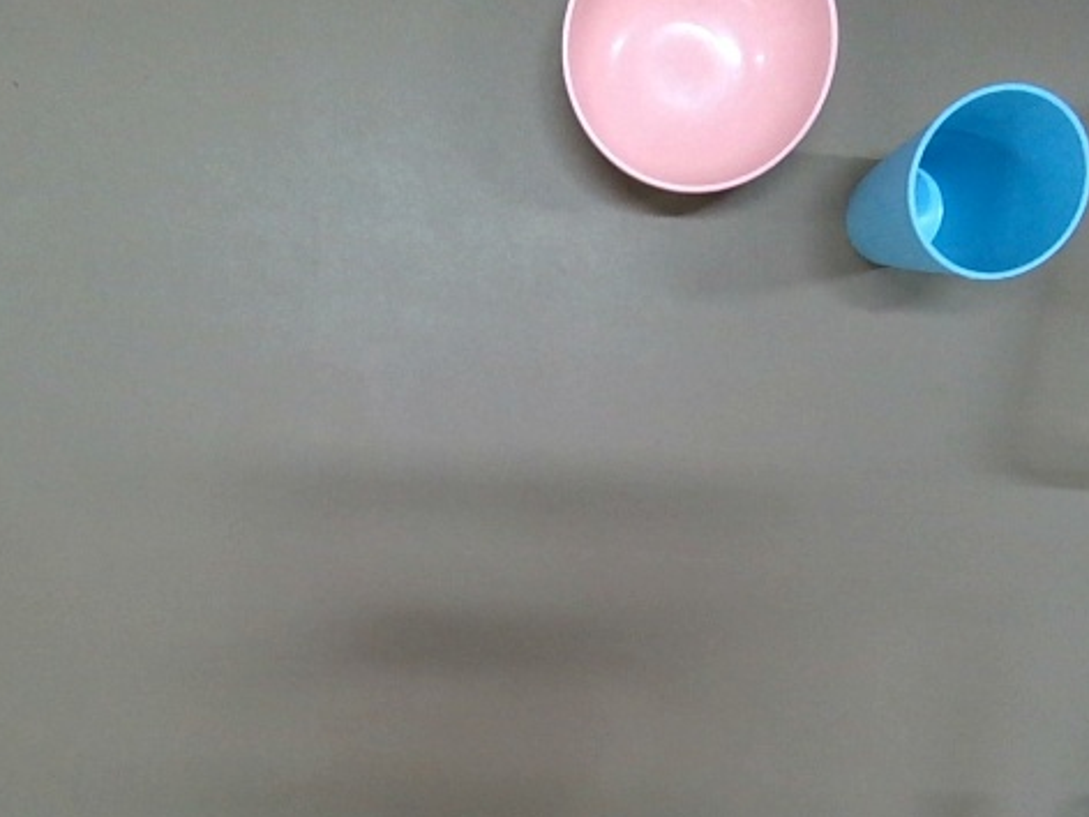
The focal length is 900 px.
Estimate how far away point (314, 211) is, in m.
0.499
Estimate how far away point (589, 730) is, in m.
0.569
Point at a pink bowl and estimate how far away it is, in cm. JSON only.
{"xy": [697, 75], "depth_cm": 47.2}
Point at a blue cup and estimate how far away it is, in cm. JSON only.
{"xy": [988, 185], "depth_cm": 45.9}
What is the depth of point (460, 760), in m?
0.573
